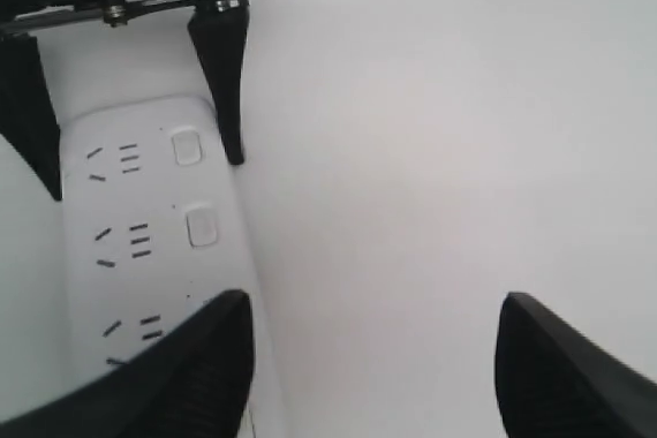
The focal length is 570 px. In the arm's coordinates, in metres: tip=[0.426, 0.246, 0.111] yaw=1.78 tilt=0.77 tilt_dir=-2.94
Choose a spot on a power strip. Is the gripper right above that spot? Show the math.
Power strip: pixel (155, 226)
Spot straight below the gripper: (360, 407)
Error right in the picture ≈ -0.089 m
Error up in the picture ≈ 0.070 m
Picture right, in the arm's axes = (cos(yaw), sin(yaw)) = (cos(1.78), sin(1.78)) = (-0.208, 0.978)
Picture up, in the arm's axes = (-sin(yaw), cos(yaw)) = (-0.978, -0.208)
Move = error right × picture right + error up × picture up = -0.089 × (-0.208, 0.978) + 0.070 × (-0.978, -0.208) = (-0.050, -0.102) m
New position = tip + move = (0.426, 0.246) + (-0.050, -0.102) = (0.376, 0.144) m
Length of the move = √((-0.050)² + (-0.102)²) = 0.114 m
Lined up (within 0.02 m)? 0.114 ≥ 0.02, so no
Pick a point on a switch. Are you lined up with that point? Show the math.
Switch: pixel (201, 219)
Spot straight below the gripper: (360, 407)
Error right in the picture ≈ -0.071 m
Error up in the picture ≈ 0.074 m
Picture right, in the arm's axes = (cos(yaw), sin(yaw)) = (cos(1.78), sin(1.78)) = (-0.208, 0.978)
Picture up, in the arm's axes = (-sin(yaw), cos(yaw)) = (-0.978, -0.208)
Move = error right × picture right + error up × picture up = -0.071 × (-0.208, 0.978) + 0.074 × (-0.978, -0.208) = (-0.058, -0.085) m
New position = tip + move = (0.426, 0.246) + (-0.058, -0.085) = (0.368, 0.161) m
Length of the move = √((-0.058)² + (-0.085)²) = 0.103 m
Lined up (within 0.02 m)? 0.103 ≥ 0.02, so no
